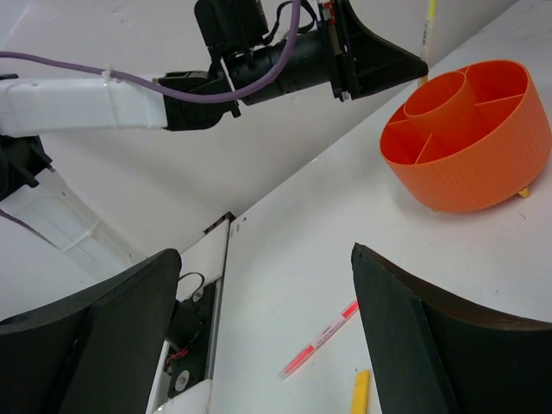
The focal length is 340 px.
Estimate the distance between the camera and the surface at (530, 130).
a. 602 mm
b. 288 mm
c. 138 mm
b
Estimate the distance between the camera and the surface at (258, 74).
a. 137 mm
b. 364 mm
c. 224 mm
b
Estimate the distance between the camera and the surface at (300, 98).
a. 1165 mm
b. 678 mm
b
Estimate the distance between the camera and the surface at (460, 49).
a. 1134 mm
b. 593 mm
b
